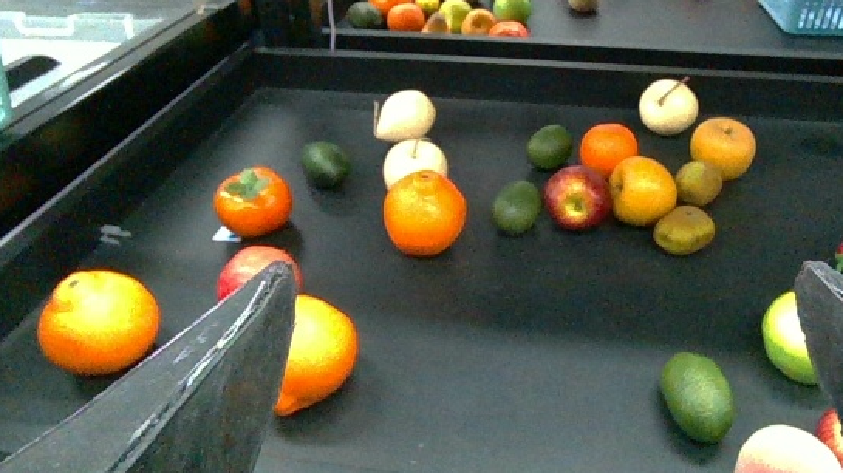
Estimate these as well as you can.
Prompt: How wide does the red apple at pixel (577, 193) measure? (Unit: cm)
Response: 7.8 centimeters

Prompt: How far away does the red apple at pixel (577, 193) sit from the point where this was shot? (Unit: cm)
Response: 73.7 centimeters

